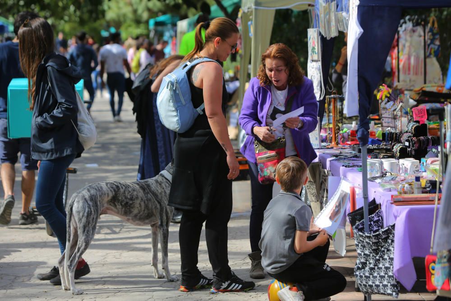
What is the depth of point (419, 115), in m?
11.09
